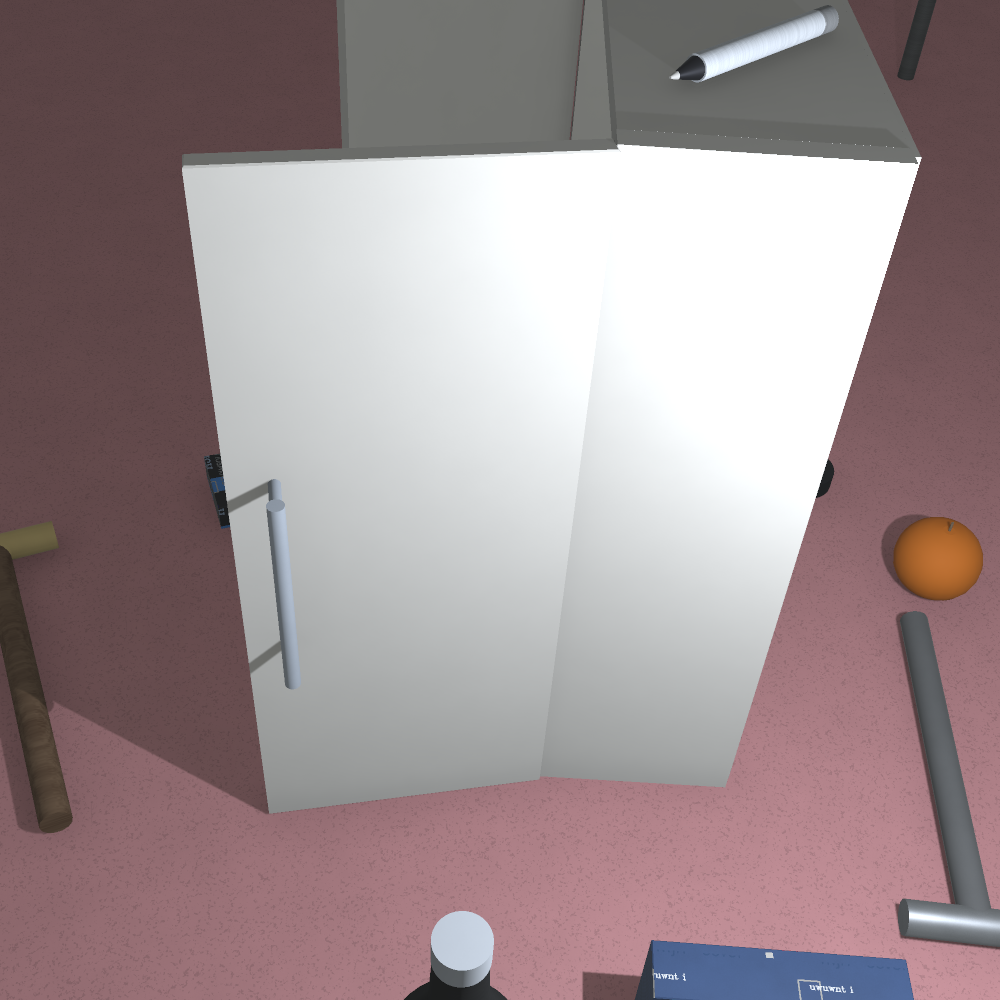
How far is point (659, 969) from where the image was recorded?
0.794 meters

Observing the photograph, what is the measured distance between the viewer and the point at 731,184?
0.638 meters

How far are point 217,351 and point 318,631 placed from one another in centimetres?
24.1

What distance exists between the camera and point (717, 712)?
93.9cm

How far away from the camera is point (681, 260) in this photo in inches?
26.39

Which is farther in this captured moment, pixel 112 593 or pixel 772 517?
pixel 112 593

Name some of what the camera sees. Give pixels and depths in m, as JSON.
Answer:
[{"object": "marker", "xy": [757, 44], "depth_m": 0.701}]

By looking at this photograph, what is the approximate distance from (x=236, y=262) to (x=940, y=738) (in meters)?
0.720

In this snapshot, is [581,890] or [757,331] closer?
[757,331]

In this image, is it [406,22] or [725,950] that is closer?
[725,950]

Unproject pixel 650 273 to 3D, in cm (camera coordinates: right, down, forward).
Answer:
(8.4, -12.6, 67.7)

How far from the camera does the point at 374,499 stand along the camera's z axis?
2.476 feet

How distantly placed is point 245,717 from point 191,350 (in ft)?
1.767

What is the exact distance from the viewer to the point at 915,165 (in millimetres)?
628

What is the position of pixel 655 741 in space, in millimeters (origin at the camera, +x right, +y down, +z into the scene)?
(124, 192, 967)

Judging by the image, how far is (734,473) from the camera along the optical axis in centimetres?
77.4

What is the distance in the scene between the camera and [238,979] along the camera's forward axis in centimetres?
86.5

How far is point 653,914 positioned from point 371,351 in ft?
1.640
